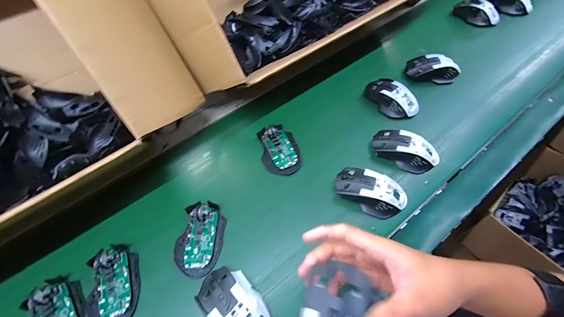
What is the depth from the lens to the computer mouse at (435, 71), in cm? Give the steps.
Edges: (405, 64), (461, 71)
True span parallel to the image plane ≈ 12.8 cm
Span in pixels = sqrt((461 - 405)^2 + (71 - 64)^2) = 56 px
Focal length ≈ 240 px
Depth = focal length * true span / span in pixels = 240 * 12.8 / 56 = 54.9 cm
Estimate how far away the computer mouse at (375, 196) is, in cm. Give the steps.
Edges: (341, 170), (401, 211)
True span parallel to the image plane ≈ 12.2 cm
Span in pixels = sqrt((401 - 341)^2 + (211 - 170)^2) = 73 px
Depth = focal length * true span / span in pixels = 240 * 12.2 / 73 = 40.1 cm
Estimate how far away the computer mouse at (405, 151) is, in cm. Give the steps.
Edges: (375, 134), (435, 166)
True span parallel to the image plane ≈ 12.5 cm
Span in pixels = sqrt((435 - 375)^2 + (166 - 134)^2) = 68 px
Depth = focal length * true span / span in pixels = 240 * 12.5 / 68 = 44.1 cm
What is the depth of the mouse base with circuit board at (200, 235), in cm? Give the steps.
Edges: (211, 201), (189, 277)
True span parallel to the image plane ≈ 12.7 cm
Span in pixels = sqrt((211 - 189)^2 + (277 - 201)^2) = 79 px
Depth = focal length * true span / span in pixels = 240 * 12.7 / 79 = 38.6 cm
